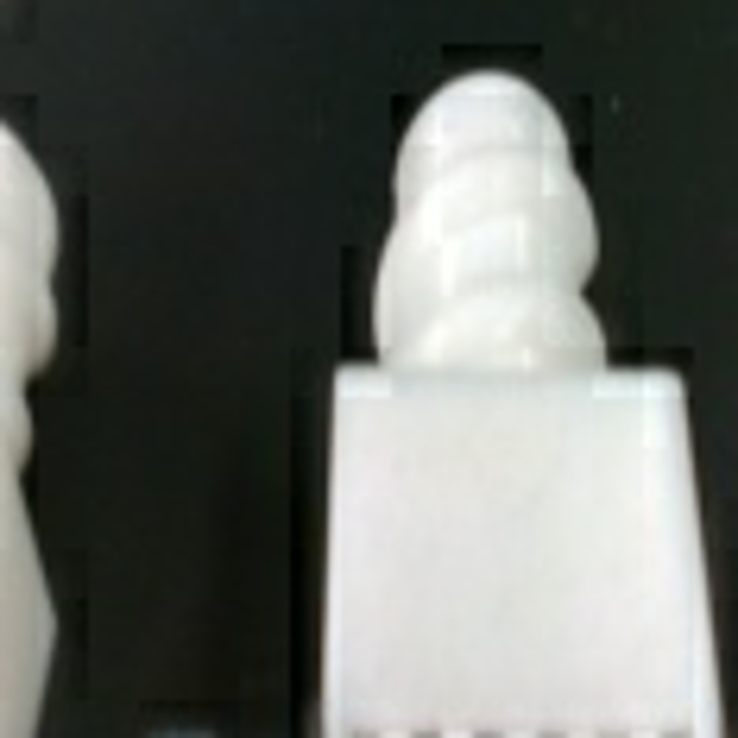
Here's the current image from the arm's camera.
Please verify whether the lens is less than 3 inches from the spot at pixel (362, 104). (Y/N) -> N.
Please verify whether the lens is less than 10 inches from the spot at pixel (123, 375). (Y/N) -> Y.
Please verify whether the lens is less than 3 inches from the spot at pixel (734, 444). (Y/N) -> N.
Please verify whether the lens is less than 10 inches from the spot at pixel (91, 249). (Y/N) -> Y.
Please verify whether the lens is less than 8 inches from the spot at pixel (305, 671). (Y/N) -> Y.
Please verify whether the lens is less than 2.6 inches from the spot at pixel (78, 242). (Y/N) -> N.
